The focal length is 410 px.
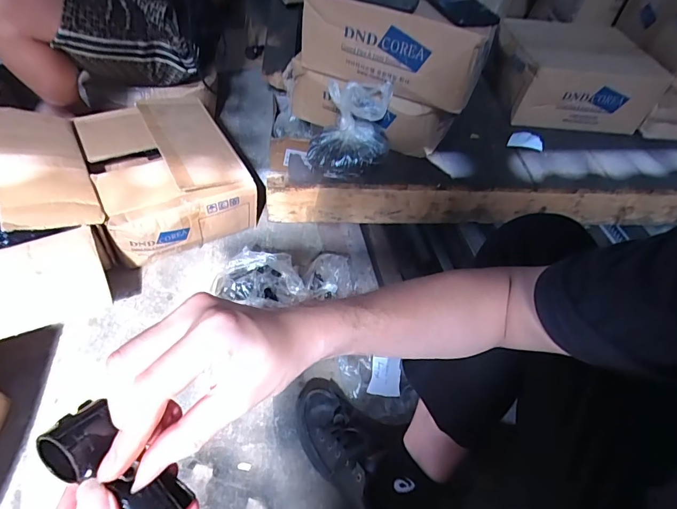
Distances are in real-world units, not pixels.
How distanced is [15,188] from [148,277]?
25.6cm

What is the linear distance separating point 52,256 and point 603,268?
77.5cm

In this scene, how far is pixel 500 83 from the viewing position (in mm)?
984

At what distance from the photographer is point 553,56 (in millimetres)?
1110

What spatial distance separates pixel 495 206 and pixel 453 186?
4.82 inches

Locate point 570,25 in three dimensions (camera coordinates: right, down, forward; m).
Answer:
(0.657, -0.648, 1.170)

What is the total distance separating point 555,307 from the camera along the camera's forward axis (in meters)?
0.324

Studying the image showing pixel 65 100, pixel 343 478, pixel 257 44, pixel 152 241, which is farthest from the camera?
pixel 257 44

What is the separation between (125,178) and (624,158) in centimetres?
111.7

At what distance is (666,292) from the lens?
0.260 m

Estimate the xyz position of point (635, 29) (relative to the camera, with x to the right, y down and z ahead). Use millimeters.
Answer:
(811, -613, 1128)

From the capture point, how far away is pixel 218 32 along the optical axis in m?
1.129

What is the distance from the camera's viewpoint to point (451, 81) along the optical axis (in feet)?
2.376

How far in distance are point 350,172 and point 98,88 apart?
0.680 m

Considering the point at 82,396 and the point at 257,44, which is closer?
the point at 82,396

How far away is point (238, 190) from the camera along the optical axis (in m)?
0.794

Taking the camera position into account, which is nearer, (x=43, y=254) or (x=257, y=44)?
(x=43, y=254)

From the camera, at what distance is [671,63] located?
996 millimetres

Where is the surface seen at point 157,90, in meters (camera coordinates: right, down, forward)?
(-0.453, -0.410, 1.035)

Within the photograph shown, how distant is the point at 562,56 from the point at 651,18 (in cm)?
23.2

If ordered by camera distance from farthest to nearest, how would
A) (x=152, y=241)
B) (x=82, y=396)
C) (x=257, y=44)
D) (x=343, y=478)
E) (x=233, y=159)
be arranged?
1. (x=257, y=44)
2. (x=233, y=159)
3. (x=152, y=241)
4. (x=82, y=396)
5. (x=343, y=478)

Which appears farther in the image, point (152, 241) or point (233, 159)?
point (233, 159)

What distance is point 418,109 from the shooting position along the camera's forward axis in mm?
770
